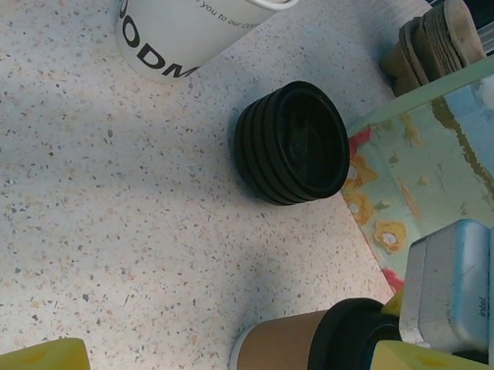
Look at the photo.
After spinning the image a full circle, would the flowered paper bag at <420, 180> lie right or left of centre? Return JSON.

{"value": "right"}

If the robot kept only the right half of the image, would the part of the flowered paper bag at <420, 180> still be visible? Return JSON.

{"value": "yes"}

